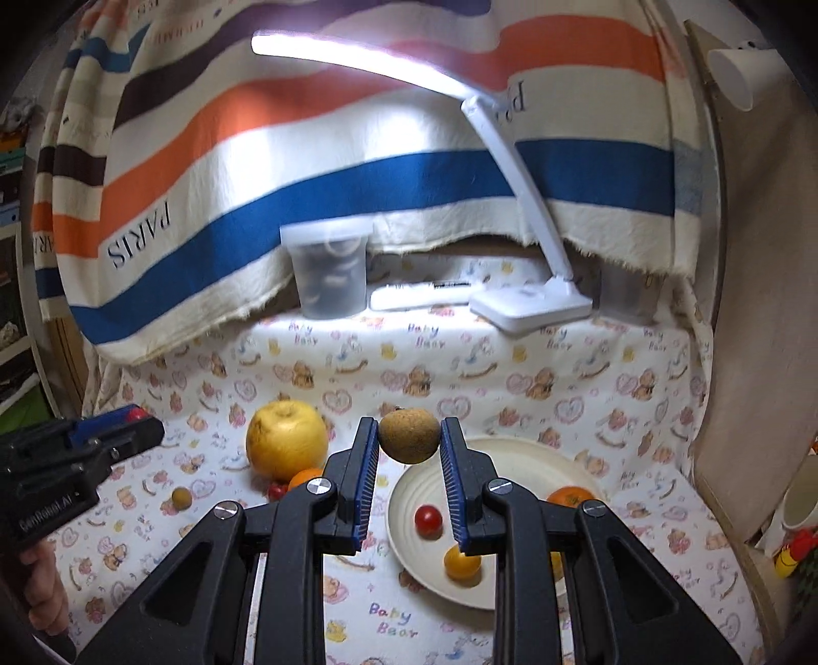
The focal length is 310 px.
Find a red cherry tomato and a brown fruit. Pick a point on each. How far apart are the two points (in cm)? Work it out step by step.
Red cherry tomato: at (427, 518), depth ≈ 23.1 cm
Brown fruit: at (407, 433), depth ≈ 11.2 cm
Gap in the image plane ≈ 11.2 cm
Depth gap = 23.1 - 11.2 = 11.9 cm
Distance = sqrt(gap in the image plane^2 + depth gap^2) = sqrt(11.2^2 + 11.9^2) = 16.3 cm
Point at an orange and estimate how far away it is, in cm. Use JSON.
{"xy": [569, 495], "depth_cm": 21.4}
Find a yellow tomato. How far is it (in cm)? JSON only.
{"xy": [461, 567], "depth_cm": 18.2}
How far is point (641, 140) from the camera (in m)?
0.170
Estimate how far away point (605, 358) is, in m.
0.292
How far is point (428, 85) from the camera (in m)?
0.206
